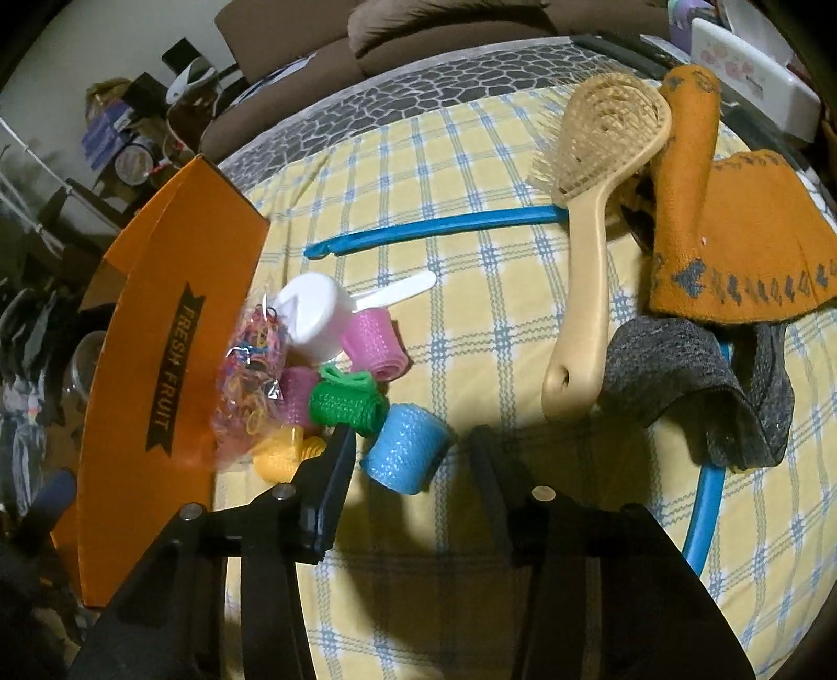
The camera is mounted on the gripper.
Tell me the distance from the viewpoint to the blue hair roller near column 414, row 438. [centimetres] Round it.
~11 cm.
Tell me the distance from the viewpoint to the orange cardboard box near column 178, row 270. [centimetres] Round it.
~15 cm.
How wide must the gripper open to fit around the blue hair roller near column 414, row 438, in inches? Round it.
~1 in.
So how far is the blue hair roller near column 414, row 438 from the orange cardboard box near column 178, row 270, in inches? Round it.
~6 in.
